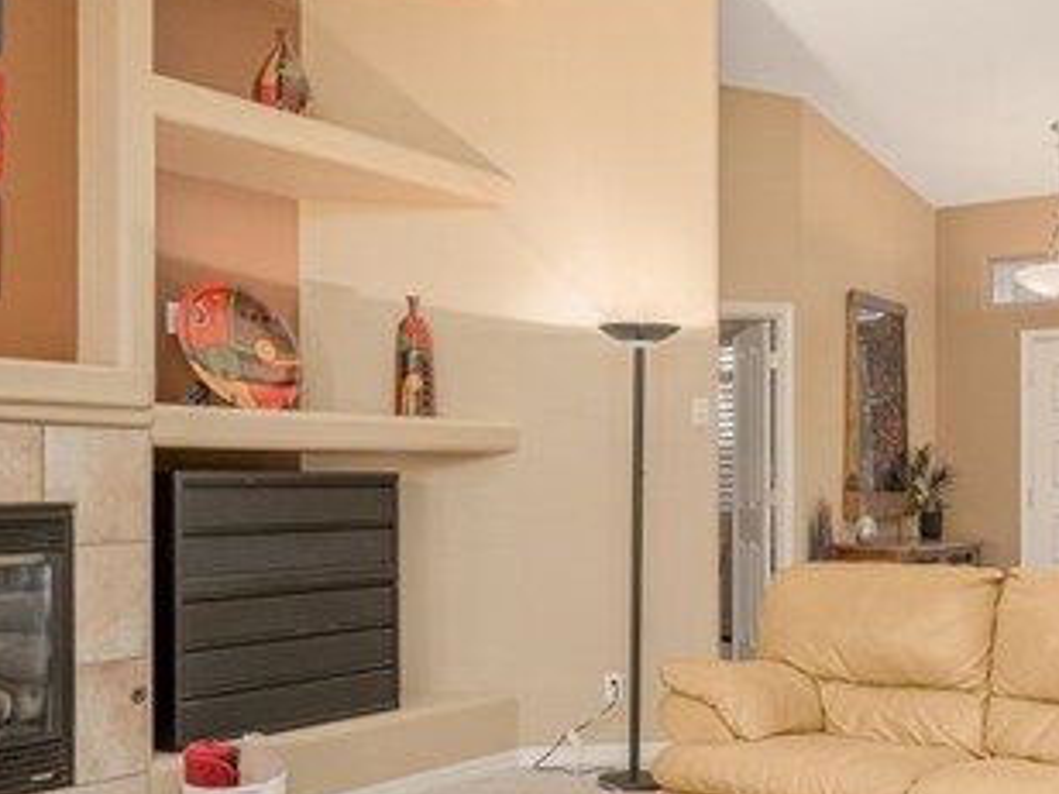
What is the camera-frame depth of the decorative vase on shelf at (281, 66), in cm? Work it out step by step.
Edges: (281, 28), (281, 111)
Real span across the view: about 29.2 cm
Span in the image = 111 - 28 = 83 px
Focal length: about 1330 px
Depth = focal length * real span / span in the image = 1330 * 29.2 / 83 = 467.9 cm
